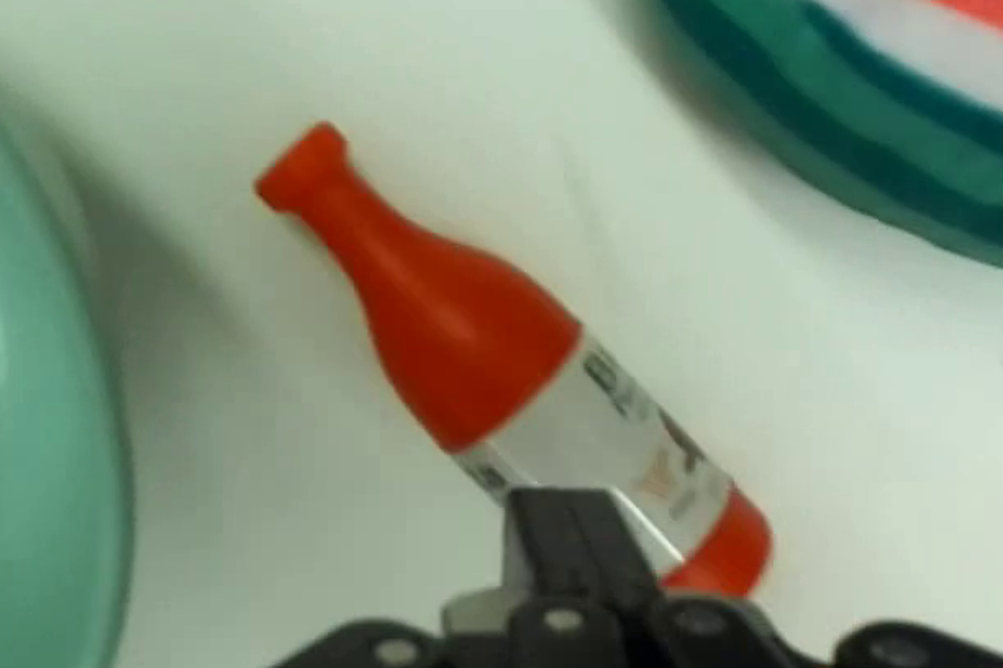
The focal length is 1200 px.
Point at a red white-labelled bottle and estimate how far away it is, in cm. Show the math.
Pixel: (520, 393)
Endpoints: (442, 446), (572, 316)
Apparent size = sqrt((572 - 442)^2 + (446 - 316)^2) = 184 px
Physical size: about 3.1 cm
Depth = focal length * physical size / apparent size = 1200 * 3.1 / 184 = 20.2 cm
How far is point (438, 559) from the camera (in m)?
0.247
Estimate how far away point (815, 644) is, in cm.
24.2
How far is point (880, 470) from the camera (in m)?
0.226
